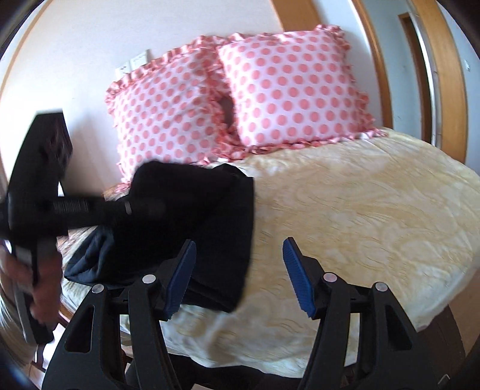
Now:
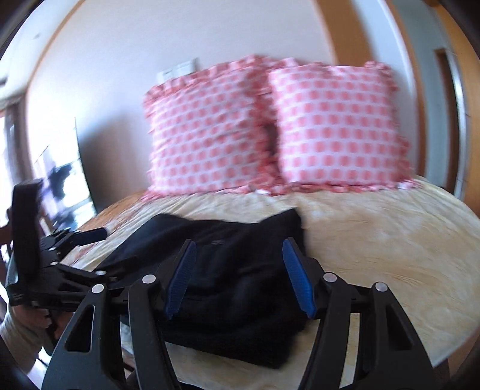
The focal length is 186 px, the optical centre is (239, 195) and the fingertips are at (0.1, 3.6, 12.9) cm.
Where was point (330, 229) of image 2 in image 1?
[286, 180]
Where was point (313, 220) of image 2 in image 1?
[269, 175]
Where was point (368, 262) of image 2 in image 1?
[327, 202]
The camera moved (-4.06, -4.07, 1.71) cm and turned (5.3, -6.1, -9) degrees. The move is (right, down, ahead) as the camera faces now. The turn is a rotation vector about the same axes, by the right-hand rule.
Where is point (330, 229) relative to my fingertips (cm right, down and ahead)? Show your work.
In image 1: (286, 180)
Lens distortion: too large to triangulate
Depth by eye: about 28.9 cm
Right of the camera: about 15.6 cm
Down from the camera: about 5.8 cm
Offset = (right, down, depth) - fingertips = (15.6, 5.8, 28.9) - (0.1, 3.6, 12.9) = (15.5, 2.2, 16.0) cm
Between the fingers? no
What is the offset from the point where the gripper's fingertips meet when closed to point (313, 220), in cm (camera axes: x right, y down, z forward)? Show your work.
In image 1: (269, 175)
Lens distortion: too large to triangulate
Depth by eye: about 32.8 cm
Right of the camera: about 13.9 cm
Down from the camera: about 4.7 cm
Offset = (right, down, depth) - fingertips = (13.9, 4.7, 32.8) - (0.1, 3.6, 12.9) = (13.8, 1.1, 19.9) cm
Between the fingers? no
